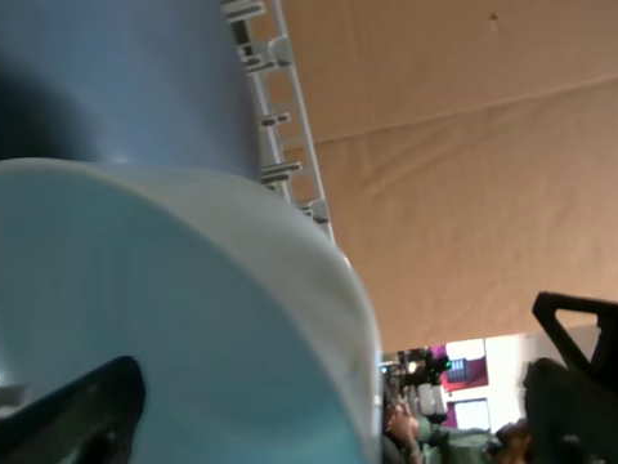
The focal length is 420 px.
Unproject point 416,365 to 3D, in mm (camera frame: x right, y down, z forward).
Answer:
(580, 717, 2211)

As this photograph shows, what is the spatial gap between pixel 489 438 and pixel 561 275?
1566mm

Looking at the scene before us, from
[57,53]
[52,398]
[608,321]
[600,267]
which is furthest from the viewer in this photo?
[600,267]

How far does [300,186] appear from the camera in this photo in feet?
1.750

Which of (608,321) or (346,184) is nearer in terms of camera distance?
(608,321)

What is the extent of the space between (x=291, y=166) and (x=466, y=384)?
271.9cm

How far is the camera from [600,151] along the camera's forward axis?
23.52 inches

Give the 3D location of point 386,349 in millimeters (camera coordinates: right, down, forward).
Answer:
(148, 223, 783)

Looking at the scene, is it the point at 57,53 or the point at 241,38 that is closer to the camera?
the point at 57,53

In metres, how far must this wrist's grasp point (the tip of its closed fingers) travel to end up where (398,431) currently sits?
1.908

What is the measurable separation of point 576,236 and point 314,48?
19.99 inches

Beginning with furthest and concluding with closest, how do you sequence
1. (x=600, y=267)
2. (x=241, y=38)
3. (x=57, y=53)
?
(x=600, y=267) > (x=241, y=38) > (x=57, y=53)

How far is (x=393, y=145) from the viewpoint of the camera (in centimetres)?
65.0

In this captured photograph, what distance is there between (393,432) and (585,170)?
58.90 inches

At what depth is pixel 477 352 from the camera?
2.644 meters

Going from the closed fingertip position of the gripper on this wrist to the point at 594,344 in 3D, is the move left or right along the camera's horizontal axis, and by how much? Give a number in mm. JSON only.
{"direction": "right", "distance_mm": 182}

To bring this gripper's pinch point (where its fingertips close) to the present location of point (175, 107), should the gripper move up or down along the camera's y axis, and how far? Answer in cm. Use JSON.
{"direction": "up", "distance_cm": 8.8}

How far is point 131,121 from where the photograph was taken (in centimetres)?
16.2

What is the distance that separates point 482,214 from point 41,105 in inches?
25.13

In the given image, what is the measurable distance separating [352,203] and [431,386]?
1.781 meters

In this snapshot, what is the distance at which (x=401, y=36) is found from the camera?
1.957ft

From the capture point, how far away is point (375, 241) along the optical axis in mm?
708

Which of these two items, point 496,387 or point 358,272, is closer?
point 358,272

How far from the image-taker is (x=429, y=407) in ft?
6.919

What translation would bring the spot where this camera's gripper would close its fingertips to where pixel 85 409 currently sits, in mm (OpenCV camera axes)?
(-46, -2, -17)

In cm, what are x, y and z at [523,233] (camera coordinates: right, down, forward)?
(35.1, 0.3, 65.9)

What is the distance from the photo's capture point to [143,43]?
17.1 cm
